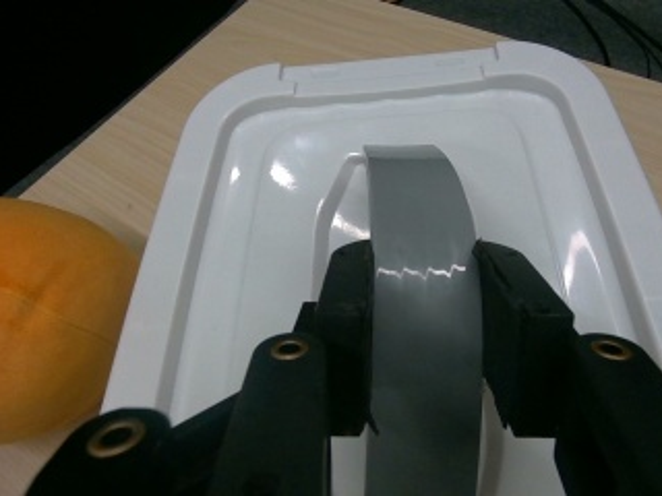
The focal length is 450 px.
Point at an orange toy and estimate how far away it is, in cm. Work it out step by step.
Location: (42, 269)
Edge pixels: (42, 205), (42, 432)
Apparent span = 432 - 205 = 227 px
Physical span ~ 11.5 cm
Distance from the camera = focal length * physical span / apparent span = 450 * 11.5 / 227 = 22.8 cm
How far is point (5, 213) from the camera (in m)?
0.22
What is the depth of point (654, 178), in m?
0.31
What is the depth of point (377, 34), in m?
0.41
